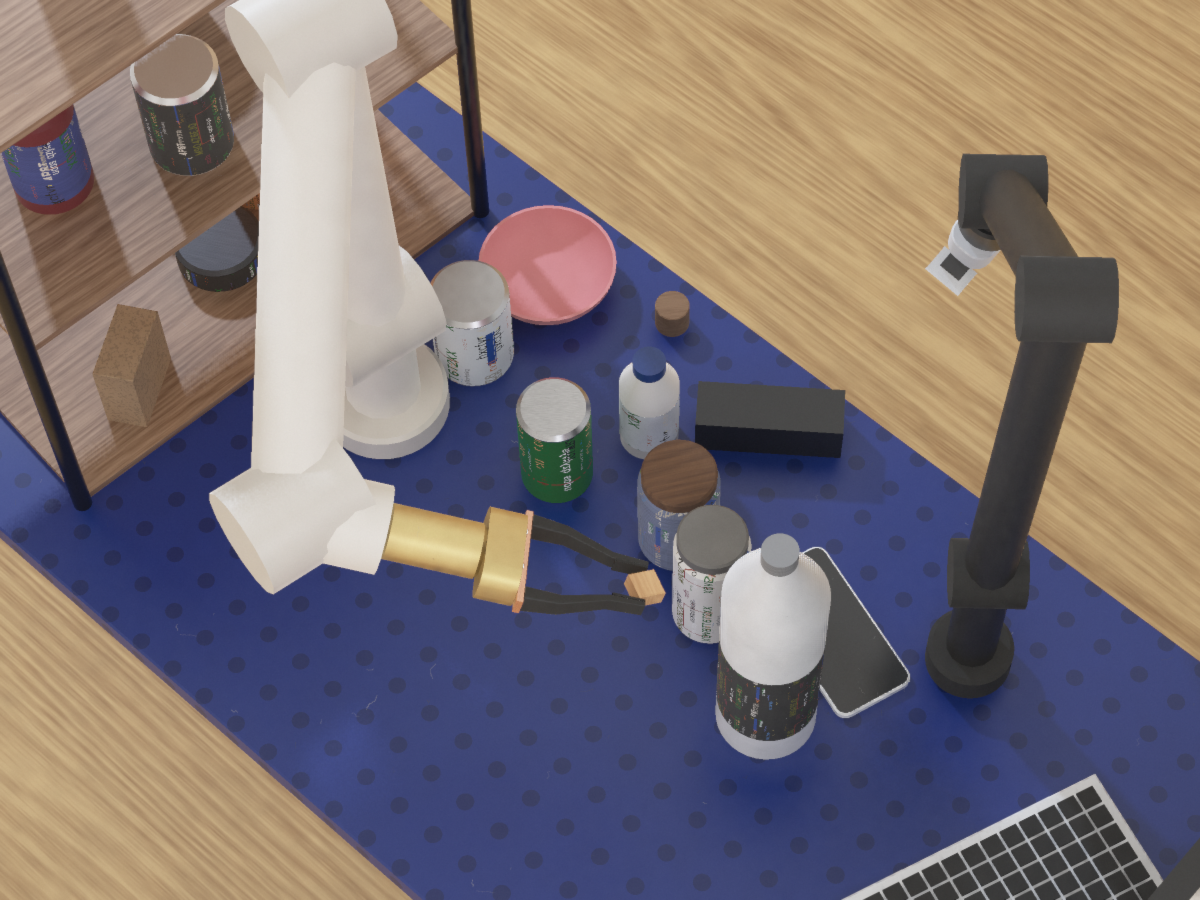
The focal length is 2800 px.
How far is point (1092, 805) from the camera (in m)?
2.39
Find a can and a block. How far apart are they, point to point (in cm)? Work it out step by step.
Can: at (183, 106), depth ≈ 232.6 cm
Block: at (770, 419), depth ≈ 254.5 cm
Difference across the image ≈ 56.3 cm
Depth difference = 254.5 − 232.6 = 21.9 cm
Straight-line distance = √(difference across the image² + depth difference²) = √(56.3² + 21.9²) = 60.4 cm
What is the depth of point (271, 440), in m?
2.13
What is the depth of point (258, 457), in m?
2.13
